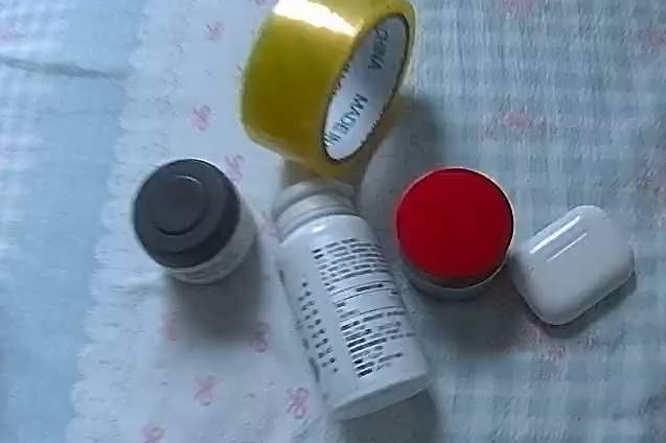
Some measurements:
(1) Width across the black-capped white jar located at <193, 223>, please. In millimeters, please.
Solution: ~62mm
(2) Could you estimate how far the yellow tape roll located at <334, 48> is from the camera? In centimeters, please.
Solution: ~25.0cm
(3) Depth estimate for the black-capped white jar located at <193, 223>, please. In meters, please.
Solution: ~0.283m
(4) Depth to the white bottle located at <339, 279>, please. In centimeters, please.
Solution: ~27.0cm
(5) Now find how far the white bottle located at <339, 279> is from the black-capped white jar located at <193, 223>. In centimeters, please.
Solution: ~7.3cm
